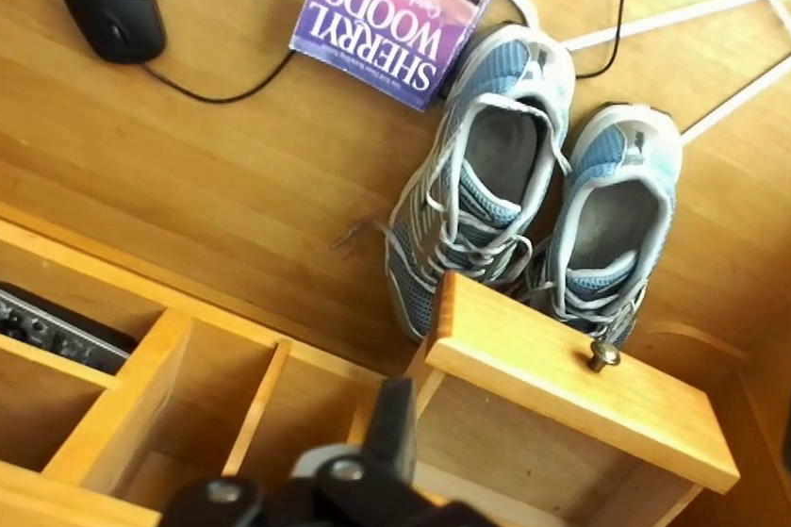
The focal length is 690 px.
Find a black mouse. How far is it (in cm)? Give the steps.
Pixel: (104, 20)
Edges: (78, 26), (163, 26)
Apparent size = 163 − 78 = 85 px
Actual size ≈ 5.7 cm
Distance from the camera = focal length × actual size / apparent size = 690 × 5.7 / 85 = 46.3 cm
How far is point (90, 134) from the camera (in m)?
0.560
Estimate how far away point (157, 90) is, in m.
0.537
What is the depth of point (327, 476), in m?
0.113
